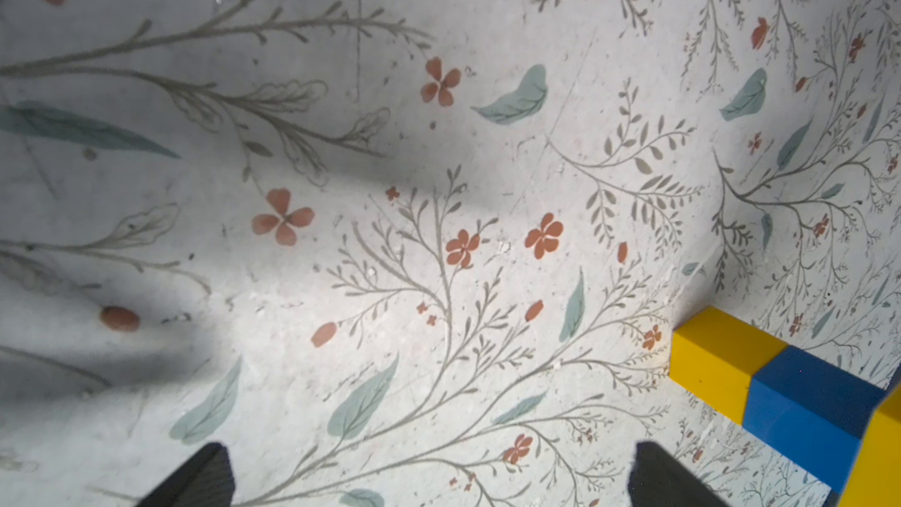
How far apart are the fingertips and the blue block seen at (x=798, y=408)? Answer: 17.9 cm from the fingertips.
